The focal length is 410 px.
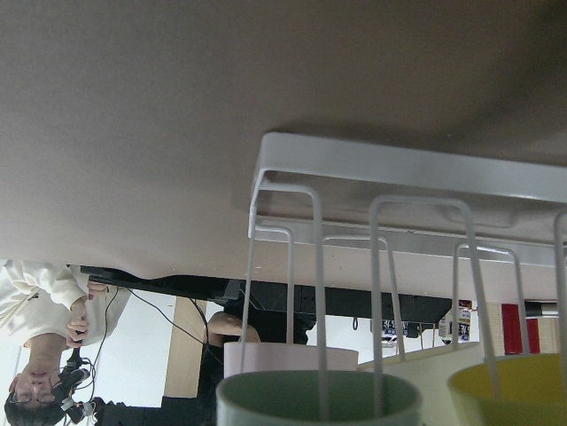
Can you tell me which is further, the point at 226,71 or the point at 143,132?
the point at 143,132

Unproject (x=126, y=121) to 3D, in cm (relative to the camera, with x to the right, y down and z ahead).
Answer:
(-5.8, -3.5, 15.2)

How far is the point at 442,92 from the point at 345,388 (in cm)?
12.8

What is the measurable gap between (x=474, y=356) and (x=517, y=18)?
0.19m

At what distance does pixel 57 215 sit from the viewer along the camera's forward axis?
1.035 ft

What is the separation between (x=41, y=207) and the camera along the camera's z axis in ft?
0.97

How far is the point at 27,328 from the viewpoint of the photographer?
1458 millimetres

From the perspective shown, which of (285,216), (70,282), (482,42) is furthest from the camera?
(70,282)

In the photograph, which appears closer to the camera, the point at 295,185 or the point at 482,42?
the point at 482,42

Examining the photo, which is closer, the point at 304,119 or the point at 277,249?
the point at 304,119

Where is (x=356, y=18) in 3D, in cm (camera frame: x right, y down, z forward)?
(1.6, -4.4, 9.3)

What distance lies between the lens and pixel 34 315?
146.7 cm

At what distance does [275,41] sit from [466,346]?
0.21m

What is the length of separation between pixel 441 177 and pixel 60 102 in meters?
0.14

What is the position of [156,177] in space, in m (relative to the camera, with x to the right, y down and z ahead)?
(-0.066, -0.019, 0.213)

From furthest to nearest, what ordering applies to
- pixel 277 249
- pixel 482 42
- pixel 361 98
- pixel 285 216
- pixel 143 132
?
pixel 277 249, pixel 285 216, pixel 143 132, pixel 361 98, pixel 482 42

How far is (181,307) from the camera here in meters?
1.24

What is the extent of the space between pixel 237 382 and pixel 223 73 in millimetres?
121

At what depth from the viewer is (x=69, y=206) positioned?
0.942 feet

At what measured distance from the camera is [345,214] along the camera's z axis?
24.9 cm

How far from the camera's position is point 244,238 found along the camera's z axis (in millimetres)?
349

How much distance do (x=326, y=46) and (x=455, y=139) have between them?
2.66 inches

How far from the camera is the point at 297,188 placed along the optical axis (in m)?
0.18
